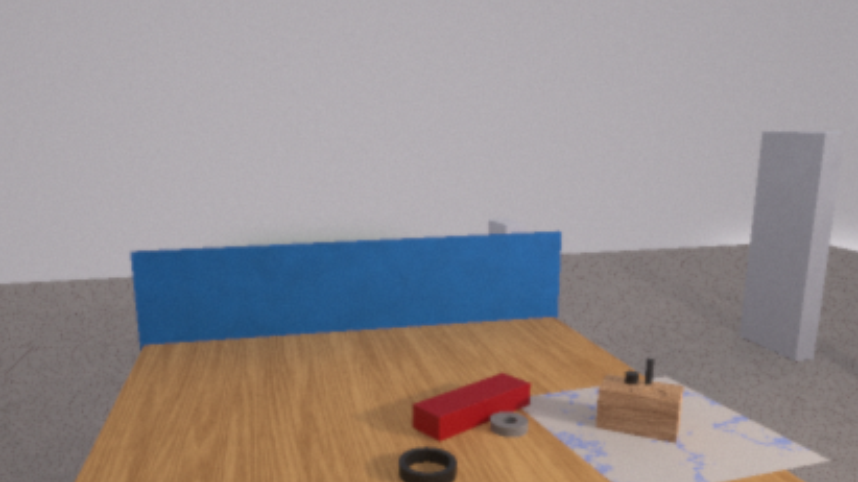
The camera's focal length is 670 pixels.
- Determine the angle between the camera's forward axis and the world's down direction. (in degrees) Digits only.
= 80
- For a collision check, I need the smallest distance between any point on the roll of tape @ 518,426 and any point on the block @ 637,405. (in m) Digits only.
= 0.130
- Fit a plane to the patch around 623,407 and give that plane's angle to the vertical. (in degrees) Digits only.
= 0
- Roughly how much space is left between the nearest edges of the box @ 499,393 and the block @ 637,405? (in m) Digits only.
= 0.141
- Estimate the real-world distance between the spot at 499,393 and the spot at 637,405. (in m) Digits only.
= 0.254
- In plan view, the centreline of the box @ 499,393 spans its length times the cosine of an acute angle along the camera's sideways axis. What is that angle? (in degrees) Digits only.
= 42
